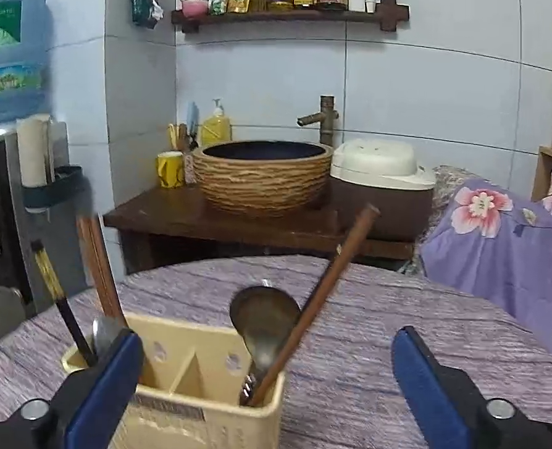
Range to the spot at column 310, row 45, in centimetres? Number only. 112.0
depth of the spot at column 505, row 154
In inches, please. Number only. 42.8
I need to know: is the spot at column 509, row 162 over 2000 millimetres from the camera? No
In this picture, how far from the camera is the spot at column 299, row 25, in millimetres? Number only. 1105
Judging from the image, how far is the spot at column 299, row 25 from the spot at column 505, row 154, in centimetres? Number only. 79.9
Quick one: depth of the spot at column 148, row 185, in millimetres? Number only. 1169
